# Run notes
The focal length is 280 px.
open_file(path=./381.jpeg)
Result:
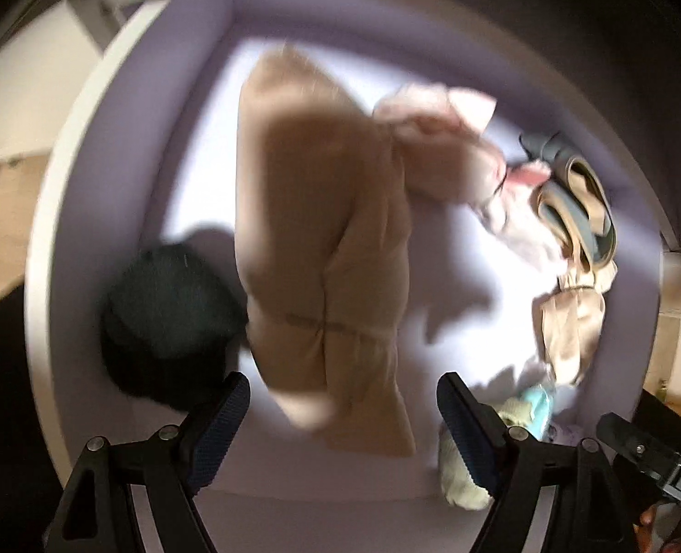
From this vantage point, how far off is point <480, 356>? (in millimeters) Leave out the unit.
212

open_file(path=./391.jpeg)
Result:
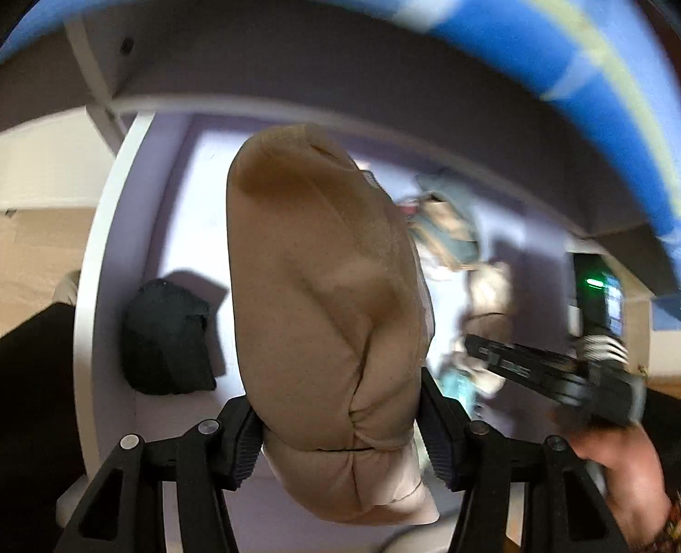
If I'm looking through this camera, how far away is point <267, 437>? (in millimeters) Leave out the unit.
88

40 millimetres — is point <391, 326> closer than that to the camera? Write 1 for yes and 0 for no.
0

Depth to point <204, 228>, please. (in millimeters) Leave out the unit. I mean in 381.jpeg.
167

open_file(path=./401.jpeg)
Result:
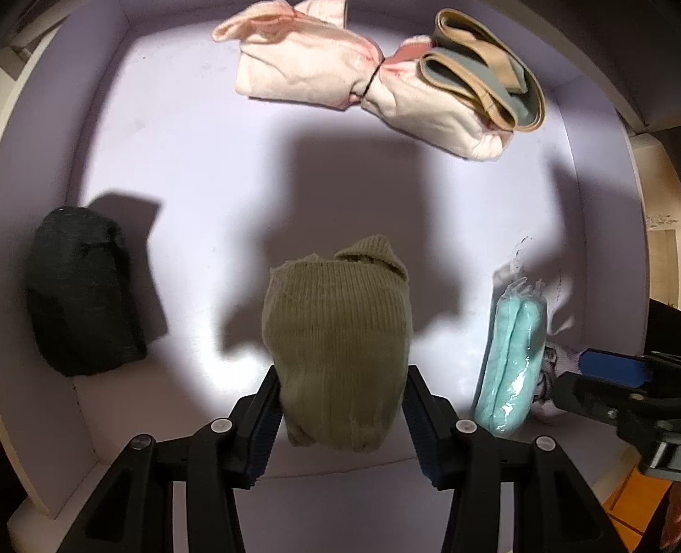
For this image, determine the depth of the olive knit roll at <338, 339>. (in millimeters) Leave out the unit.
98

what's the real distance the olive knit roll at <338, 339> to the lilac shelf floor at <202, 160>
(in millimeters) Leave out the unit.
126

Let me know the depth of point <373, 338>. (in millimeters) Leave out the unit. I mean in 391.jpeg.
82

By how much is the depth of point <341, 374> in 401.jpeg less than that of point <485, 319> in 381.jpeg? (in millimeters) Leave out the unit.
115

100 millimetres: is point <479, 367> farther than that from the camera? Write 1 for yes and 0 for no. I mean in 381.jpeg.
1

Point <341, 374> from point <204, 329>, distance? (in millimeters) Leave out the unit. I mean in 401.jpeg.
88

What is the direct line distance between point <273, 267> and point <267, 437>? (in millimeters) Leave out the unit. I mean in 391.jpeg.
63

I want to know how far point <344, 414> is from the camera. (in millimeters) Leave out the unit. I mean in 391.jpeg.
80

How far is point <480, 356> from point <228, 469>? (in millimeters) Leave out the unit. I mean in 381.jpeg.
231

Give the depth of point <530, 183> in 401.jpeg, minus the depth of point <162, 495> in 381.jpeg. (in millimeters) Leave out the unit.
154

